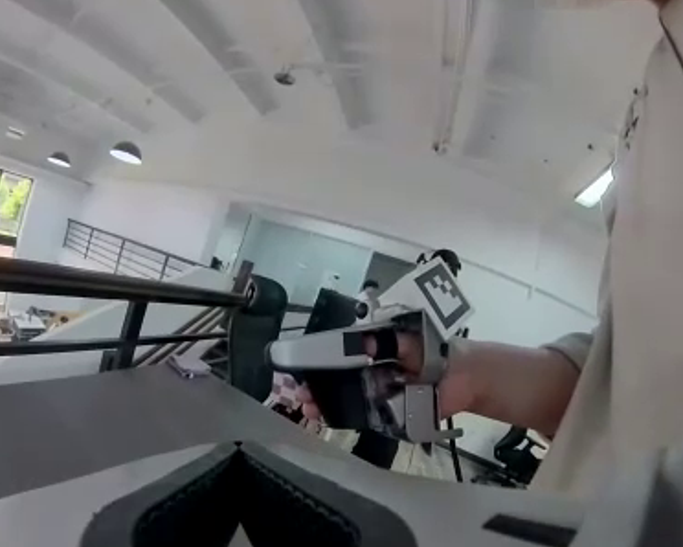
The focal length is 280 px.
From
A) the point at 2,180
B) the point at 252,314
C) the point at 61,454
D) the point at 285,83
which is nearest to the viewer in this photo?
the point at 61,454

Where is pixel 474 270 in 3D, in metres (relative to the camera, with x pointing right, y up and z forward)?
(1.617, 0.052, 3.477)

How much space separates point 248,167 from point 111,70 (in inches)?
110.56

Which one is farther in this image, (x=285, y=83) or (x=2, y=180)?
(x=2, y=180)

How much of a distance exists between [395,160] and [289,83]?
1.934 metres

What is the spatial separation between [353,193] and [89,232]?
600.6 centimetres

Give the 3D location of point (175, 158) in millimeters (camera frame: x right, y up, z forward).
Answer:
(-3026, 2355, 4542)

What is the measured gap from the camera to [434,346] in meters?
0.226

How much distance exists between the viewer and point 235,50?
2915mm

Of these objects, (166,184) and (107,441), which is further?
(166,184)

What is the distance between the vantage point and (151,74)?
10.460ft

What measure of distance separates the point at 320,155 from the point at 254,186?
112.1cm

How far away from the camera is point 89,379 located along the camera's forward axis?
1.564 ft

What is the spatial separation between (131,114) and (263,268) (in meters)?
4.215

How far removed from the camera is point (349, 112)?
3.583 meters

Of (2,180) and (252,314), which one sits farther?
(2,180)

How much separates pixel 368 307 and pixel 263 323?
1.049 metres

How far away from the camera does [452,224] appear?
360.4 cm

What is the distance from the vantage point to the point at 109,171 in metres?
4.909

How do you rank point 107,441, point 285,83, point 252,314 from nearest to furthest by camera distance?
point 107,441 < point 252,314 < point 285,83

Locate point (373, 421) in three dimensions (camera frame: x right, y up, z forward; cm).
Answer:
(3.5, -13.0, 23.7)

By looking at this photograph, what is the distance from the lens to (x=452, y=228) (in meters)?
3.593

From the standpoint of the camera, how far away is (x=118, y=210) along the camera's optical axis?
477.0cm
